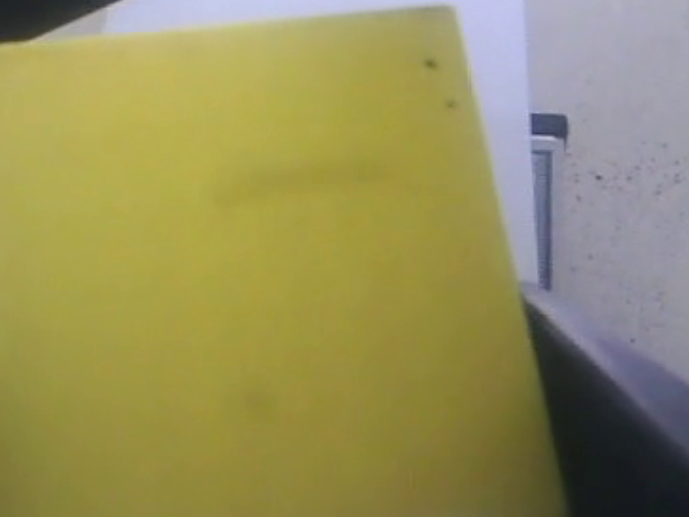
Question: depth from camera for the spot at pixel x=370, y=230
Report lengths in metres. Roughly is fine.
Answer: about 0.10m

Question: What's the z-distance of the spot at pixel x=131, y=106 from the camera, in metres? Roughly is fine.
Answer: about 0.11m

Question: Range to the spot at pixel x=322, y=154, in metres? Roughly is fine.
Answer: about 0.11m

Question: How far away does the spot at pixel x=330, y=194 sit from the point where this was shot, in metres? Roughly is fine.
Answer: about 0.10m

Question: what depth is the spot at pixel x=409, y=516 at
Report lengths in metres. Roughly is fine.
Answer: about 0.10m

